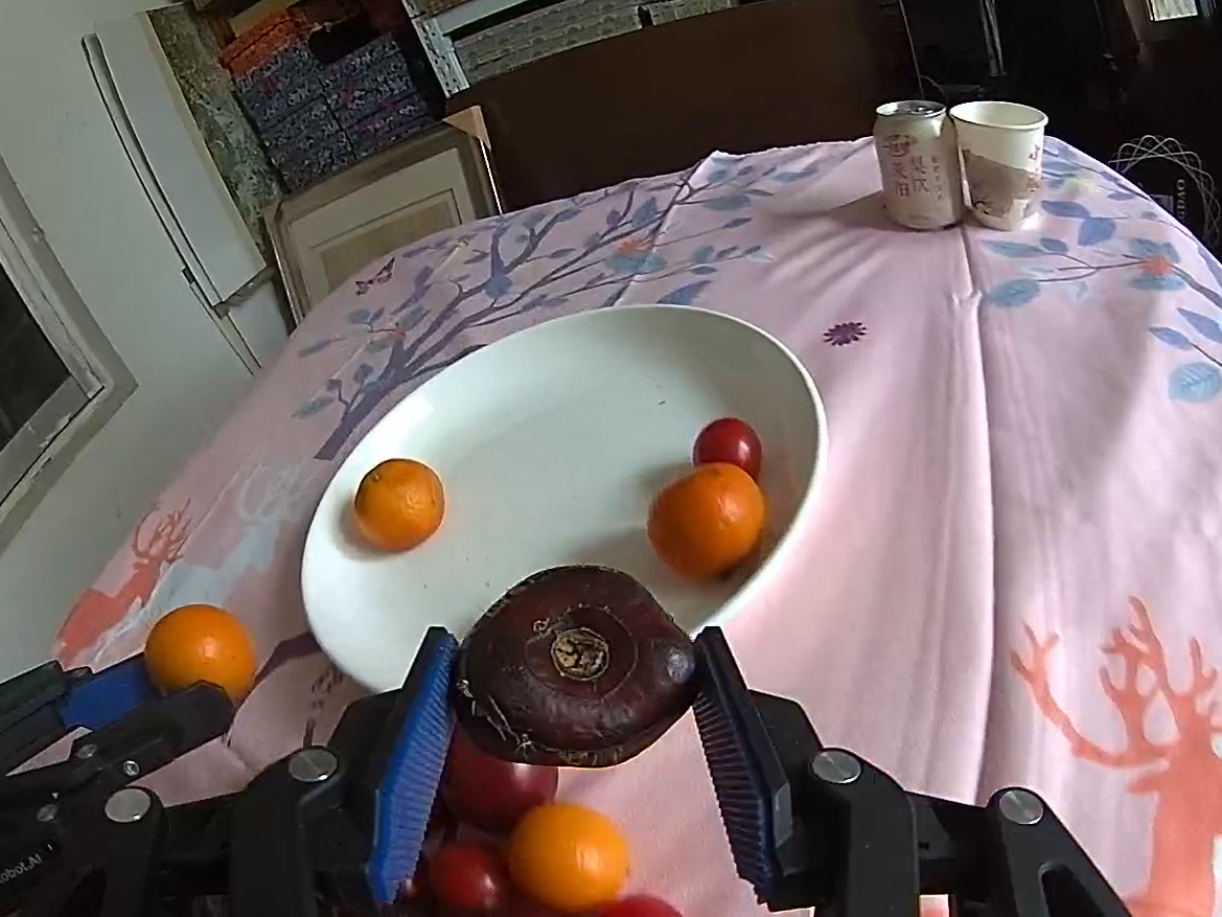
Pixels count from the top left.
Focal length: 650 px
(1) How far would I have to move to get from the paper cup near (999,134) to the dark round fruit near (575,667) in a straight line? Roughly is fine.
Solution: 0.44 m or so.
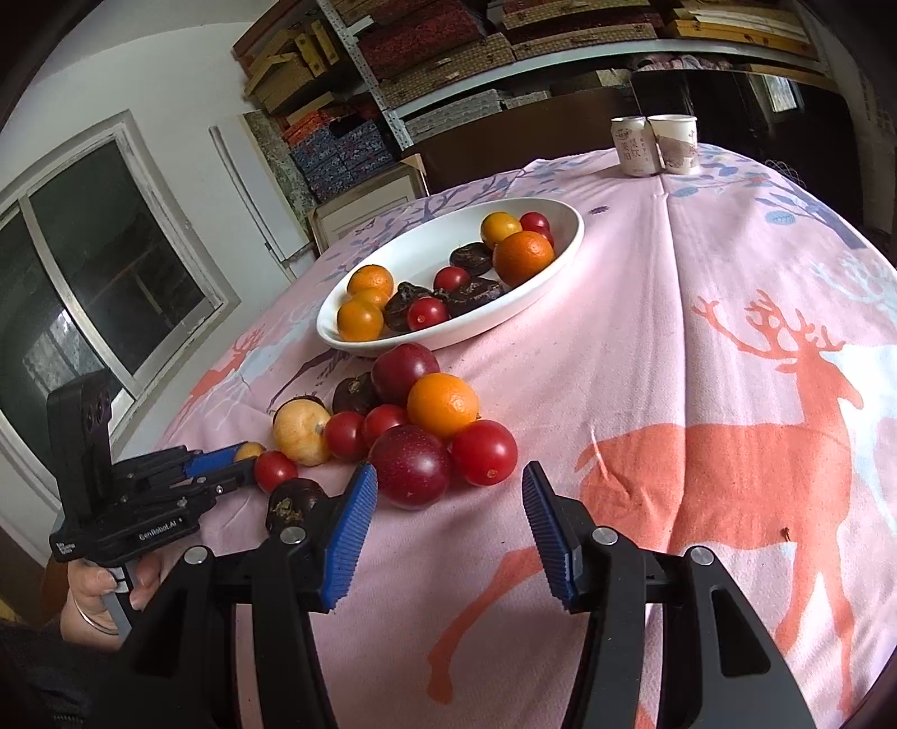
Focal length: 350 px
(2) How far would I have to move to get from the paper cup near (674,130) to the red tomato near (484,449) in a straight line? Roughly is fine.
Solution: 0.48 m or so.
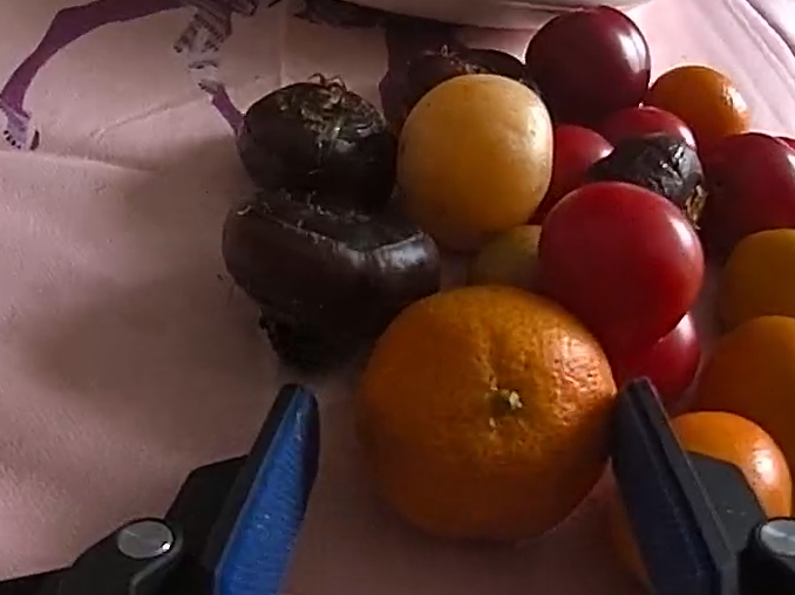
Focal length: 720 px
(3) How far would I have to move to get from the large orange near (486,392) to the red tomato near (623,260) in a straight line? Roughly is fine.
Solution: 0.04 m or so.
